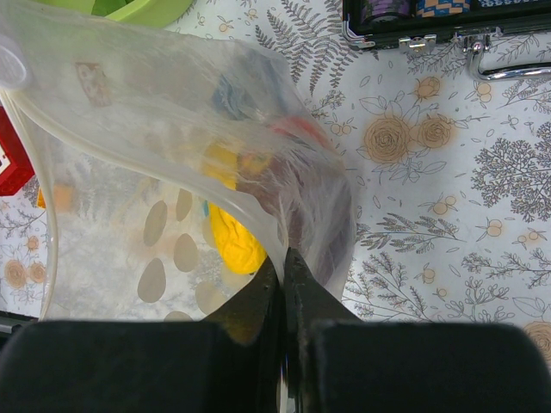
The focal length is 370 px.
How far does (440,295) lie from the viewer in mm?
330

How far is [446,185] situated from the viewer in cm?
32.2

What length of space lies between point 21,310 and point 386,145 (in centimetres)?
51.2

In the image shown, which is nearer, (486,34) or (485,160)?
(486,34)

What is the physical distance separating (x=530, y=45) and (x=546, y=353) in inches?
10.11

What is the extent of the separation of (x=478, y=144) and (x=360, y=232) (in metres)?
0.127

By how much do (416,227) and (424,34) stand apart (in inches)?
6.31

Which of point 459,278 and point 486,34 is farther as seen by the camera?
point 459,278

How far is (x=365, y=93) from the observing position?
1.113ft

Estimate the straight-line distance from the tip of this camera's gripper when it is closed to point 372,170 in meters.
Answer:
0.218

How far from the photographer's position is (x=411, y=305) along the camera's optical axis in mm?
339

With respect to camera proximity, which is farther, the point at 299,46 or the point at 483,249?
the point at 299,46

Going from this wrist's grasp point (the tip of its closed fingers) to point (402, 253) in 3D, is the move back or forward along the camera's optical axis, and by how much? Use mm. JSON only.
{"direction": "forward", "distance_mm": 189}

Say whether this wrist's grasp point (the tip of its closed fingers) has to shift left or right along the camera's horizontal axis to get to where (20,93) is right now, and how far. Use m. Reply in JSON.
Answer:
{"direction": "left", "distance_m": 0.076}

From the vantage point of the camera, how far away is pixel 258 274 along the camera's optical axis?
115 millimetres

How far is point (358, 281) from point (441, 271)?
0.075 m

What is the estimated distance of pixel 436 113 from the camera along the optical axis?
12.62 inches

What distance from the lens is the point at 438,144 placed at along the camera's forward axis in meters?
0.322

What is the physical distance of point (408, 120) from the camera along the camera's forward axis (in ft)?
1.079

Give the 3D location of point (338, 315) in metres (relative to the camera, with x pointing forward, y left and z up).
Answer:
(0.083, -0.014, -0.025)

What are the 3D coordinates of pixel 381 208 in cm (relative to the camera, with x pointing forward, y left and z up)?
(34.2, -9.9, -0.2)

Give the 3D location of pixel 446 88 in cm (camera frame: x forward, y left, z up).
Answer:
(31.7, -14.8, 10.2)

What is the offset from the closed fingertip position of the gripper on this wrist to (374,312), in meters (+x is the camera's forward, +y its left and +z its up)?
(0.202, -0.090, -0.081)

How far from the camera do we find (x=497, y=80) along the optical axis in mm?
301

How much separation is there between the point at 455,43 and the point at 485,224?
6.21 inches
